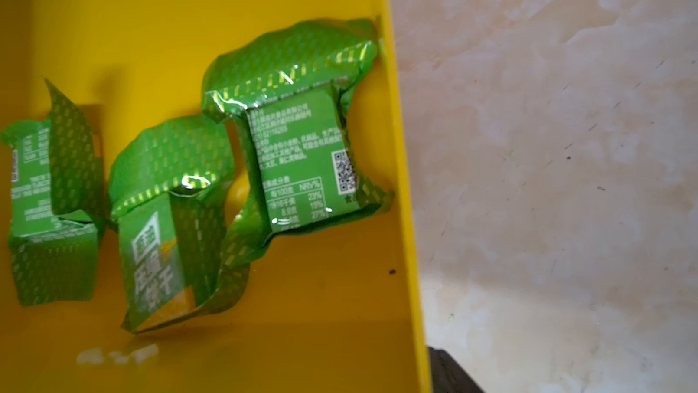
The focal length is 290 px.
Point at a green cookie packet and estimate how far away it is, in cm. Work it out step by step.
Position in the image: (282, 86)
Edge pixels: (283, 30), (310, 232)
Size in the image = √((310 − 283)² + (232 − 30)²) = 204 px
Actual size ≈ 7.8 cm
Depth = focal length × actual size ÷ size in the image = 290 × 7.8 ÷ 204 = 11.1 cm
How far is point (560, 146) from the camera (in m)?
0.169
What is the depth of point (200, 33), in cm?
14.2
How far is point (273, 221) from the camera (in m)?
0.117
